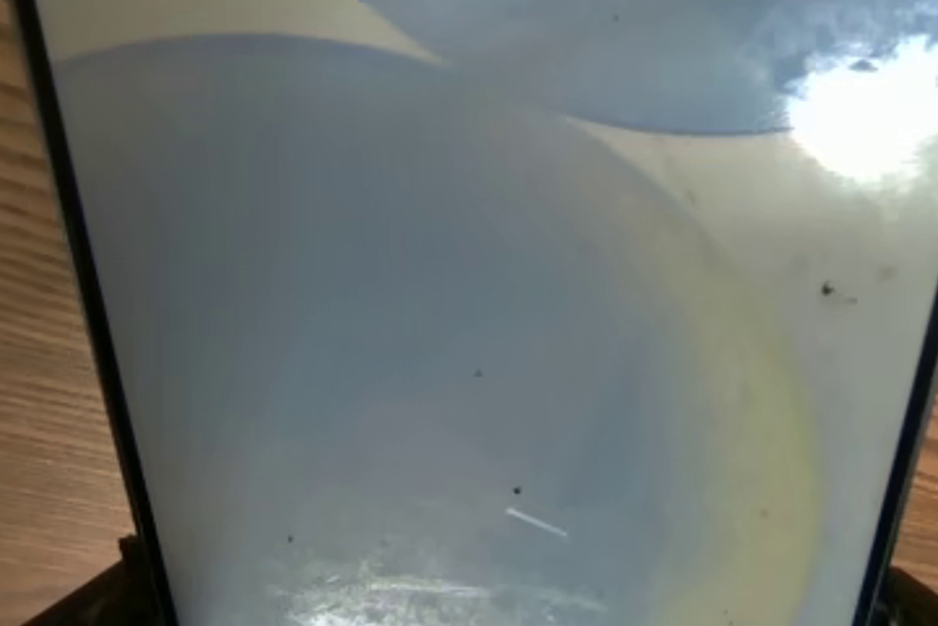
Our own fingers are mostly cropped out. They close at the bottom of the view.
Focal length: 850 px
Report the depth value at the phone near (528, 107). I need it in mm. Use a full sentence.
The camera sees the phone near (528, 107) at a depth of 64 mm.
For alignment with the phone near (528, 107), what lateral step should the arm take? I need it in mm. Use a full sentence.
The side-to-side move that centers the gripper on the phone near (528, 107) is 1 mm right.
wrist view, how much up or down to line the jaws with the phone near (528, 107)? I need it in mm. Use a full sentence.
The gripper's vertical error to the phone near (528, 107), expressed in its own frame, is 57 mm up.
